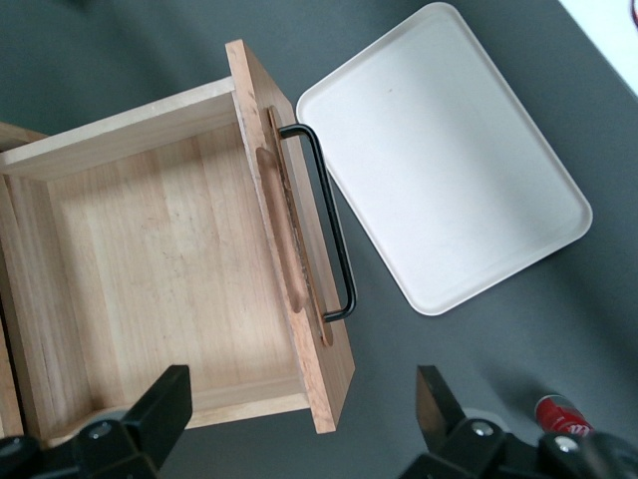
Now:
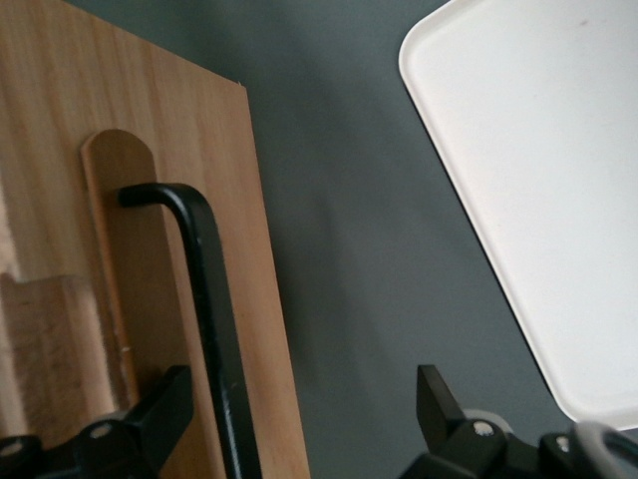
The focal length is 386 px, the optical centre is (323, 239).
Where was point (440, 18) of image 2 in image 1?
[317, 89]
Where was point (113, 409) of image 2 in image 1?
moved
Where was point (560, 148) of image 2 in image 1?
[389, 156]
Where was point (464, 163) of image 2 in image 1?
[340, 169]
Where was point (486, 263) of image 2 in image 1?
[361, 227]
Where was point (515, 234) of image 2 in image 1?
[374, 207]
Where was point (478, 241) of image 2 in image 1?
[354, 214]
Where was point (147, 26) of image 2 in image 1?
[127, 98]
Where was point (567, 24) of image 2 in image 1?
[382, 91]
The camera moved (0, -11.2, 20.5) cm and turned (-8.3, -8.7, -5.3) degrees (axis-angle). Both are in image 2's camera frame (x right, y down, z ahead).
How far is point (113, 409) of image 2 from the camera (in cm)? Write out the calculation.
Same point in image 1: it moved, so can't triangulate
Depth by eye ≈ 12.0 cm
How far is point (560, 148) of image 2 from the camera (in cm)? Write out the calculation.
Same point in image 1: (389, 156)
Lens distortion: small
With the camera's turn undone = (389, 156) rotated by (8.3, 8.7, 5.3) degrees = (467, 100)
Parallax in x = 467 − 560 = -93 px
Pixels from centre = 467 − 323 = 144 px
Depth = (focal length × move right − pixels from centre × move ahead) / parallax = (386 × 0 − 144 × 20.5) / (-93) = (0 − 2952) / (-93) = -2952 / (-93) = 31.7 cm
